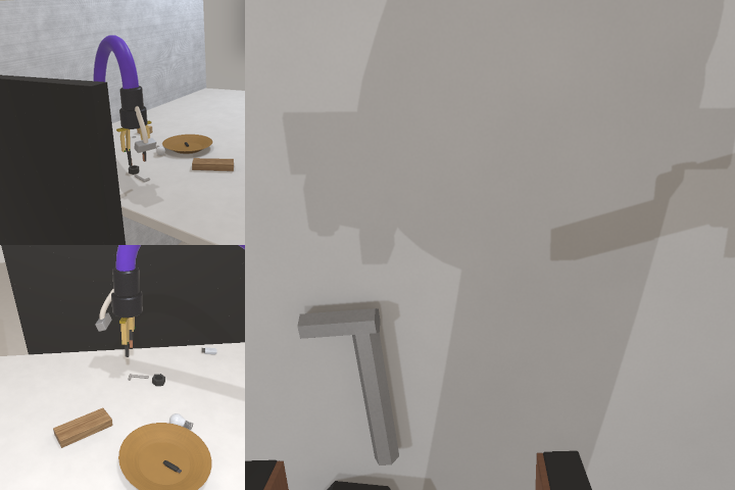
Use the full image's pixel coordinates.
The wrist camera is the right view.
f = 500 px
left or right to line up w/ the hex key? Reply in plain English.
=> Confirmed: left.
